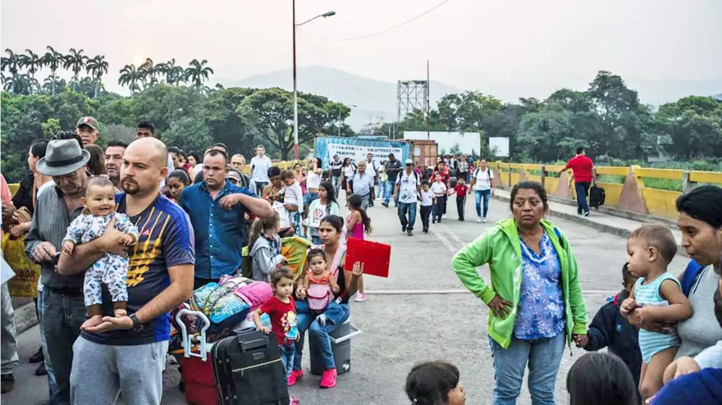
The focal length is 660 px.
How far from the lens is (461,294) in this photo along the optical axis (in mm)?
9273

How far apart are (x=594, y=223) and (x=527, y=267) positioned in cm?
1390

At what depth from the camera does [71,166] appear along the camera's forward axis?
428 centimetres

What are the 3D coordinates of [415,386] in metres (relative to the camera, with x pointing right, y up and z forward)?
(0.25, -0.84, 3.02)

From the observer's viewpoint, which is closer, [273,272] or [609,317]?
[609,317]

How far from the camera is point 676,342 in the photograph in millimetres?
2947

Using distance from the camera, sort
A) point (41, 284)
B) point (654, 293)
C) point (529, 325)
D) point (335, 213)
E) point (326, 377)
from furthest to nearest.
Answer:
point (335, 213), point (326, 377), point (41, 284), point (529, 325), point (654, 293)

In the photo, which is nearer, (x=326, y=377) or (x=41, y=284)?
(x=41, y=284)

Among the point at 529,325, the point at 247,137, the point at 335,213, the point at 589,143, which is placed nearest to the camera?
the point at 529,325

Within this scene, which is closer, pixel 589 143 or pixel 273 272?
pixel 273 272

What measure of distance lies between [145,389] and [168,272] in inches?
23.6

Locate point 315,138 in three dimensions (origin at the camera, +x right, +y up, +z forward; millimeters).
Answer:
(-2364, 3319, 34531)

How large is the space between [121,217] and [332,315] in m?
2.88

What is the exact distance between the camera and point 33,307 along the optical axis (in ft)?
25.4

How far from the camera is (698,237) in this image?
2693mm

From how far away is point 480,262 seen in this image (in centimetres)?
411

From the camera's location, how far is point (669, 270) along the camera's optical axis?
1048 cm

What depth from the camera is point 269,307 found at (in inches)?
213

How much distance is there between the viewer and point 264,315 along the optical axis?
203 inches

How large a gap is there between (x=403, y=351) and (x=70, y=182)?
12.2 ft

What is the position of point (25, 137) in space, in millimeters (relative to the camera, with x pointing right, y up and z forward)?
(-24810, 4799, 49062)

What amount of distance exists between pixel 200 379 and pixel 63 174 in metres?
1.95

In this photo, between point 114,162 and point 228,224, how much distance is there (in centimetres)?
127
